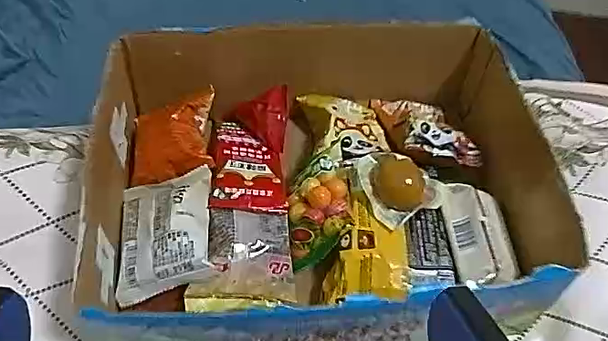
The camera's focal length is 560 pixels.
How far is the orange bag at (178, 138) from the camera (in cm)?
48.8
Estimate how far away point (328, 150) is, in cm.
43.7
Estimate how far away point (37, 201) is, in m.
0.447
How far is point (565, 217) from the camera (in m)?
0.344
